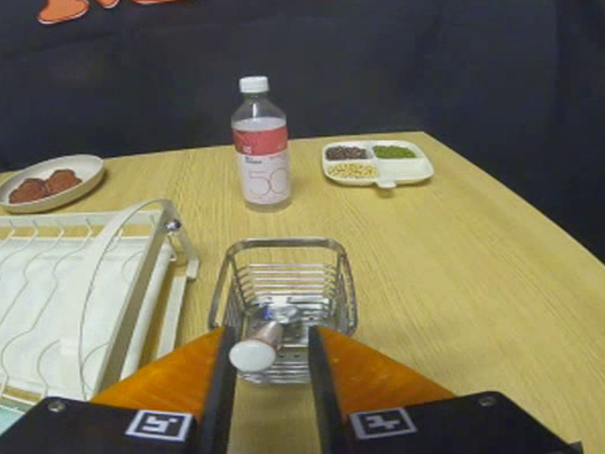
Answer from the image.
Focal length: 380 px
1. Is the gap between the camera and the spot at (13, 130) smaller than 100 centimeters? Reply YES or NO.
YES
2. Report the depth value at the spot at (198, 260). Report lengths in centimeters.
36.4 centimeters
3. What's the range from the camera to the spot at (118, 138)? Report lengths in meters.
0.687 meters
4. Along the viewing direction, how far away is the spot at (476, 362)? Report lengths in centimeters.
24.0 centimeters
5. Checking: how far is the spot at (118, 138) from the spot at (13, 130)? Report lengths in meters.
0.291 meters
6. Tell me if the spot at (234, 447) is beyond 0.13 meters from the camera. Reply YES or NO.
YES
